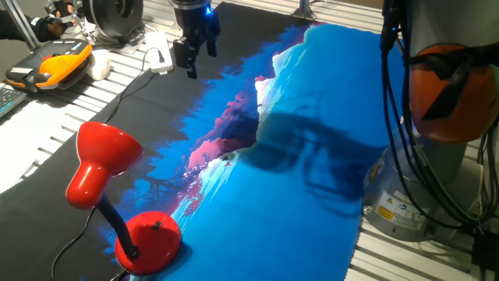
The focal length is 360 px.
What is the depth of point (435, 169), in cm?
64.7
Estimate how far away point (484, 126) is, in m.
0.483
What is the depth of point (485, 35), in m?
0.443
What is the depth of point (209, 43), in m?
0.837
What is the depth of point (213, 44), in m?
0.835
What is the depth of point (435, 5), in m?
0.457
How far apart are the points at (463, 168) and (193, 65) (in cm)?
56.6
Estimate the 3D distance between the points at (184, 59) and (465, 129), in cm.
51.9
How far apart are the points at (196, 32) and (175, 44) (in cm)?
5.3
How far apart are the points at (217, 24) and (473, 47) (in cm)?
52.6
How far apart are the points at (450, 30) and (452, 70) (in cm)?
5.2
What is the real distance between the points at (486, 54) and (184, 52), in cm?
51.8
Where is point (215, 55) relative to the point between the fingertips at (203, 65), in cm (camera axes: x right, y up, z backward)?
2.7, 3.0, -1.9
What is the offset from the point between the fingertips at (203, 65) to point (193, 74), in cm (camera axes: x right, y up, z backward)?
-1.6, -2.7, 3.9
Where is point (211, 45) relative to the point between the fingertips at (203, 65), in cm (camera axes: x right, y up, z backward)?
2.0, 4.8, -0.4
